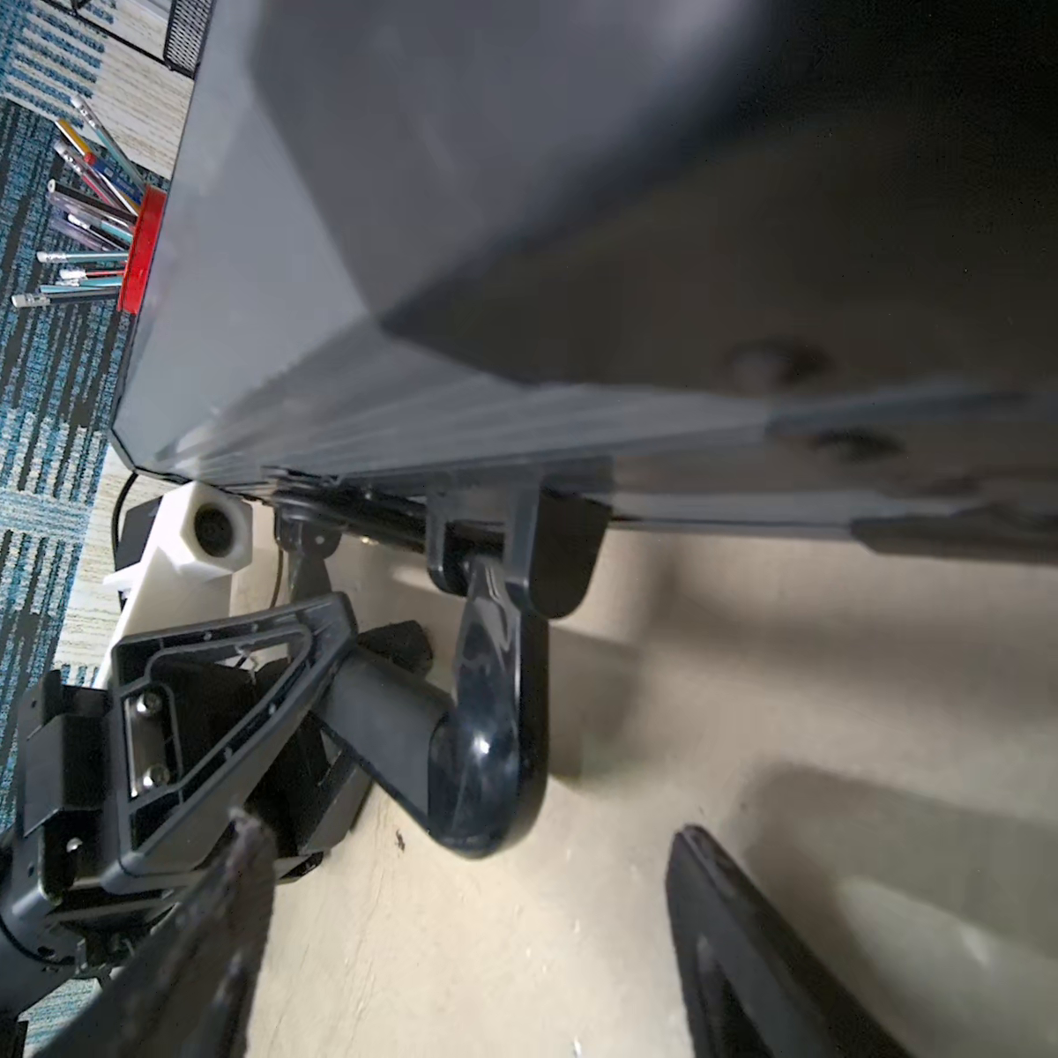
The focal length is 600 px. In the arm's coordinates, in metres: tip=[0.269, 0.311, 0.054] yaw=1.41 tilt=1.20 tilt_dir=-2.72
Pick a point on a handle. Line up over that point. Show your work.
Handle: pixel (485, 732)
Where the gripper would land: (653, 856)
Gap right in the image ≈ -0.008 m
Gap up in the image ≈ 0.020 m
Image right, in the arm's axes = (cos(yaw), sin(yaw)) = (cos(1.41), sin(1.41)) = (0.160, 0.987)
Image up, in the arm's axes = (-sin(yaw), cos(yaw)) = (-0.987, 0.160)
Move = gap right × image right + gap up × image up = -0.008 × (0.160, 0.987) + 0.020 × (-0.987, 0.160) = (-0.021, -0.005) m
New position = tip + move = (0.269, 0.311) + (-0.021, -0.005) = (0.248, 0.306) m
Distance to move = √((-0.021)² + (-0.005)²) = 0.022 m
Lined up to begin with (within 0.02 m)? 0.022 ≥ 0.02, so no
